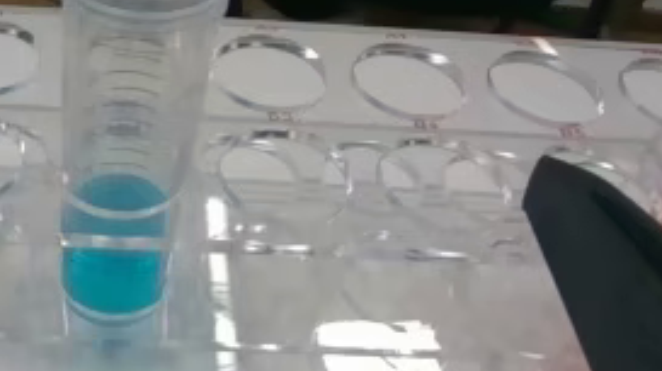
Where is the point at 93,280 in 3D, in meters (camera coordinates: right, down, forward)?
(-0.054, 0.022, 0.172)

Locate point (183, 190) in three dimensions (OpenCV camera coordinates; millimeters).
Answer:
(-31, 1, 161)

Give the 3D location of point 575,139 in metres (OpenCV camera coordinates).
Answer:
(0.061, -0.012, 0.222)

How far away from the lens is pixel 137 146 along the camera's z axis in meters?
0.145

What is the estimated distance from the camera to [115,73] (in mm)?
134

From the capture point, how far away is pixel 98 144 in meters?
0.144

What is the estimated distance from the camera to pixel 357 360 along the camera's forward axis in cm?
23.0

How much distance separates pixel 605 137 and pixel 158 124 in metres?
0.129

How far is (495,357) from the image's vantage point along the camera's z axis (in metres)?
0.240

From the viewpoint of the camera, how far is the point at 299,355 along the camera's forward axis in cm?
22.5

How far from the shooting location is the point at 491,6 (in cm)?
98.6

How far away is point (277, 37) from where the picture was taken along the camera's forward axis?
22.3cm

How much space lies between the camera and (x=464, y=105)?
0.220 meters
